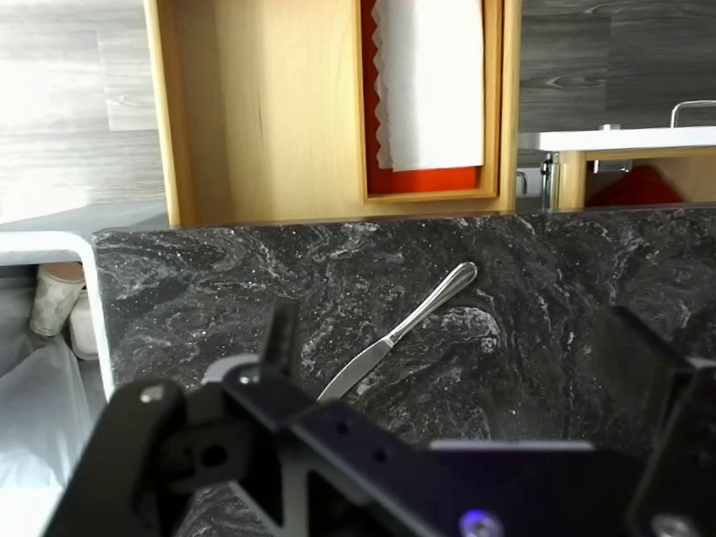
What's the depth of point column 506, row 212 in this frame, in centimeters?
55.1
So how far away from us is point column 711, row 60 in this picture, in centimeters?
137.6
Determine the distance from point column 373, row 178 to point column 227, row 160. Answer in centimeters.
17.7
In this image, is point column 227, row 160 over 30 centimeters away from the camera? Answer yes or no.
yes
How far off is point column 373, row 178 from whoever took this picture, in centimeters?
65.7
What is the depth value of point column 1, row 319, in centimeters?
98.6
